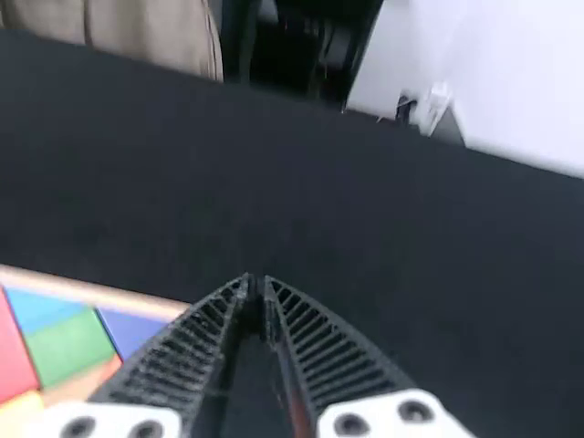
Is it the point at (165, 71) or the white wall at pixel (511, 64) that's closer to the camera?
The point at (165, 71).

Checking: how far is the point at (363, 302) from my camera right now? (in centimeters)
27.6 cm.

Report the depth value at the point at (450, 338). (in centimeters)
26.9 cm.

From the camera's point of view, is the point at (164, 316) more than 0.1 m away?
Yes.

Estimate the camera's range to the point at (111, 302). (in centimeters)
24.6 cm.

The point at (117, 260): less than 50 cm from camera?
Yes.

